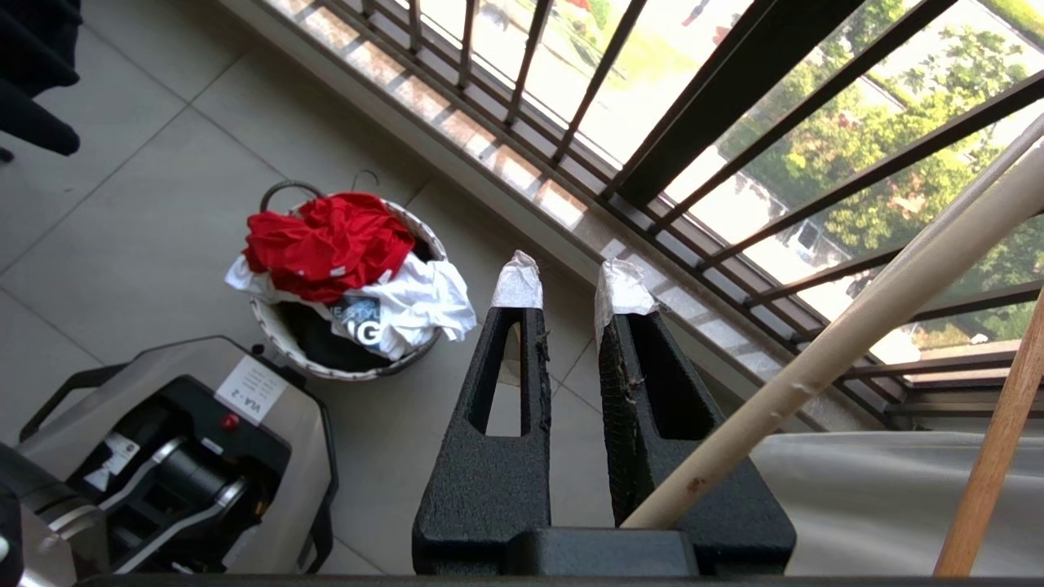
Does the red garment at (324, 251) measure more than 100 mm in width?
yes
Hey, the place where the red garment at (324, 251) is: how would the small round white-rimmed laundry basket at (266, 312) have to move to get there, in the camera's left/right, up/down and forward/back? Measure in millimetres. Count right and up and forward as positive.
138, 108, -75
